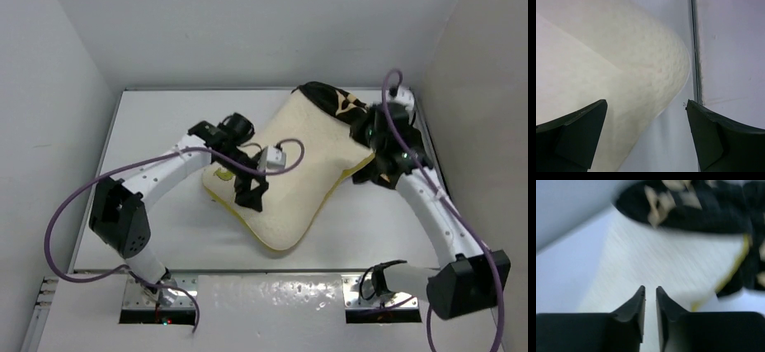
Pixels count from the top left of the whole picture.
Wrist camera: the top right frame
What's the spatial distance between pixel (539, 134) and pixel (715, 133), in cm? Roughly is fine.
About 9 cm, straight-line.

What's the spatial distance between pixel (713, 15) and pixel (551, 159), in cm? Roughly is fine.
About 38 cm, straight-line.

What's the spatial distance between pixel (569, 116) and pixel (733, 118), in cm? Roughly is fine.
About 38 cm, straight-line.

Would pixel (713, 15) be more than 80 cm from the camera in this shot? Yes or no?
No

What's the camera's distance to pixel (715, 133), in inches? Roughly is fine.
3 in or so.

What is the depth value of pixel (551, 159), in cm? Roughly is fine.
I'd estimate 7 cm.

